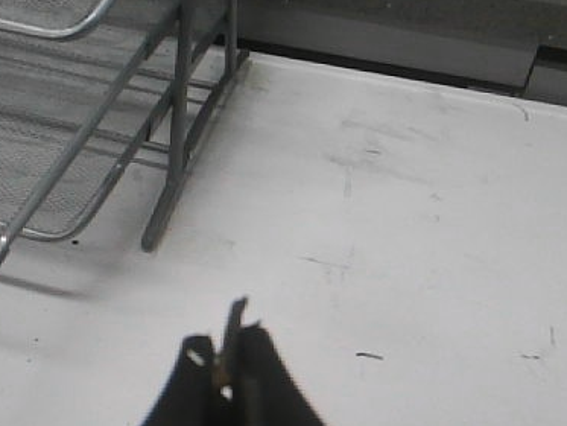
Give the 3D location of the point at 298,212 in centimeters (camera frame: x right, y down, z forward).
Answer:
(1.1, -0.1, 54.3)

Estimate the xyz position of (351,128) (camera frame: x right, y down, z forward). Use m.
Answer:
(0.058, -0.071, 0.638)

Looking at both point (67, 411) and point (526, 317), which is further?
point (526, 317)

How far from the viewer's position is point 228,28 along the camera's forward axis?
61.2cm

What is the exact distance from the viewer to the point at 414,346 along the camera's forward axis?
1.504 feet

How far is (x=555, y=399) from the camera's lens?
443mm

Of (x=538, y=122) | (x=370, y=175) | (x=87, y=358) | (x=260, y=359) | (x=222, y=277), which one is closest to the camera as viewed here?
(x=260, y=359)

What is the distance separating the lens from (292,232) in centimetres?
52.4

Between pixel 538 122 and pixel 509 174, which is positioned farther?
pixel 538 122

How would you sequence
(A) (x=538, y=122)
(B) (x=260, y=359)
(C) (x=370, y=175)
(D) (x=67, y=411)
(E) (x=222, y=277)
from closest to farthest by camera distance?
(B) (x=260, y=359), (D) (x=67, y=411), (E) (x=222, y=277), (C) (x=370, y=175), (A) (x=538, y=122)

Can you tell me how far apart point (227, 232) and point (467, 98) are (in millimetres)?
302

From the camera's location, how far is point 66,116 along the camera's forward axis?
22.78 inches

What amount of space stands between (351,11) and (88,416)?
0.44m

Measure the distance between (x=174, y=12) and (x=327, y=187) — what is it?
0.18m

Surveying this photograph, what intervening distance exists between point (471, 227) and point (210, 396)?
48.6 cm

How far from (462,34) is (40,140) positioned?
1.243 ft

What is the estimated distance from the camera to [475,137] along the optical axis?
0.65 metres

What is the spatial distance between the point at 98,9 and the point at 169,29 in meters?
0.09

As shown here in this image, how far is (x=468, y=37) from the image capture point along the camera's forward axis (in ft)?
2.23

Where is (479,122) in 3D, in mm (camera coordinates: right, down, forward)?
(170, -79, 671)

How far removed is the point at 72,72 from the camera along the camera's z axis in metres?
0.63

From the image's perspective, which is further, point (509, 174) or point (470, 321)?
point (509, 174)

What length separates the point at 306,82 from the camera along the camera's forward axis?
0.69 m
